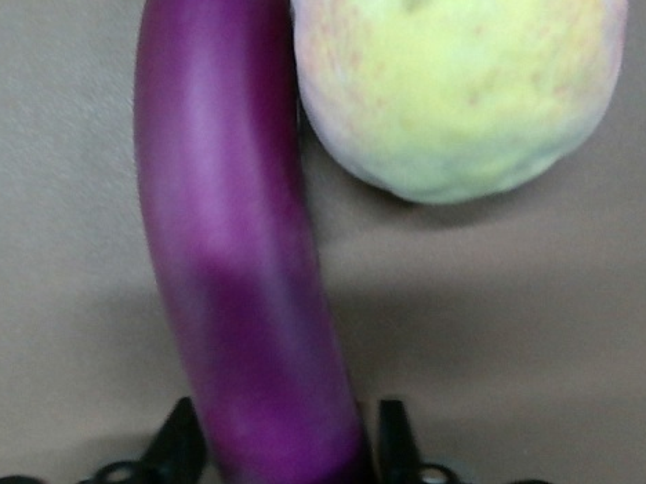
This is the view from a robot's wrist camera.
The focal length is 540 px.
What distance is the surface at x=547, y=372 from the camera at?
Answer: That's 16.6 cm.
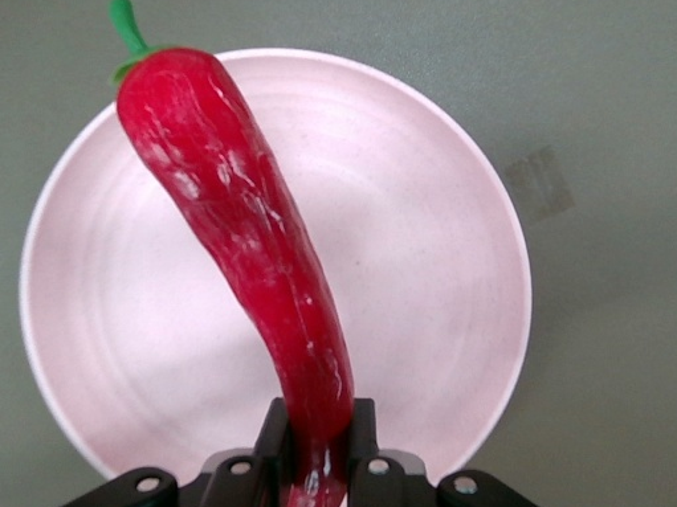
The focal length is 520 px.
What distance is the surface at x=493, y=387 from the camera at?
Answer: That's 21.0 cm.
